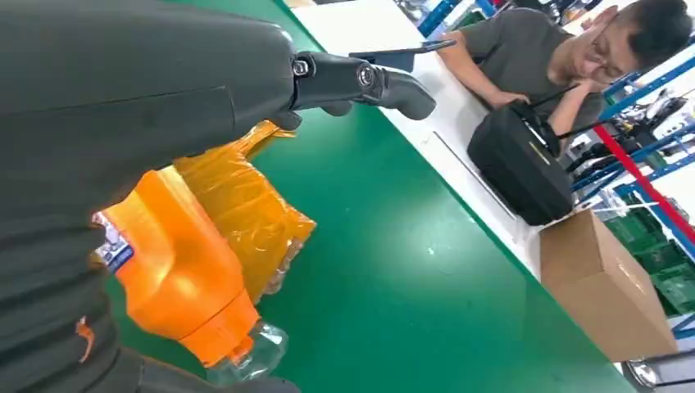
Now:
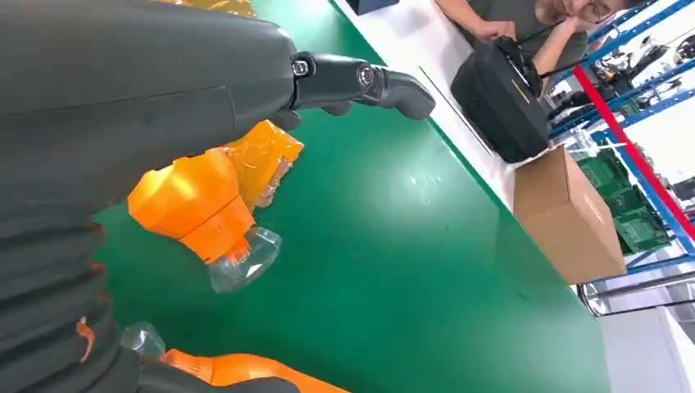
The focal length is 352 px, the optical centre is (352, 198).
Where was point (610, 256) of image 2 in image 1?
[656, 331]
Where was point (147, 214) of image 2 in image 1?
[146, 314]
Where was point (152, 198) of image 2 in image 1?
[152, 298]
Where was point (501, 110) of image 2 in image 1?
[520, 172]
